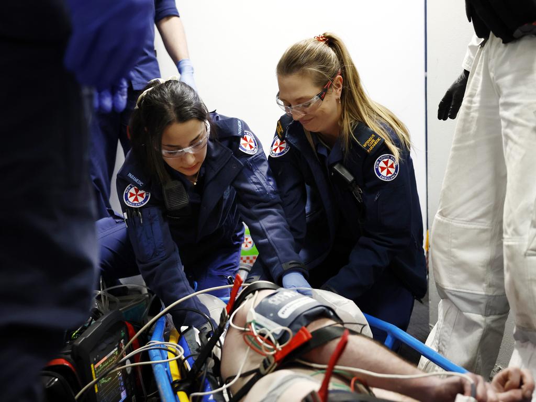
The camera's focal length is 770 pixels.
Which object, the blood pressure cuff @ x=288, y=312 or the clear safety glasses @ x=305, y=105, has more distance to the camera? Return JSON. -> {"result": "clear safety glasses"}
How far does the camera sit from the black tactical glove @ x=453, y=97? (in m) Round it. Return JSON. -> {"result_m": 2.0}
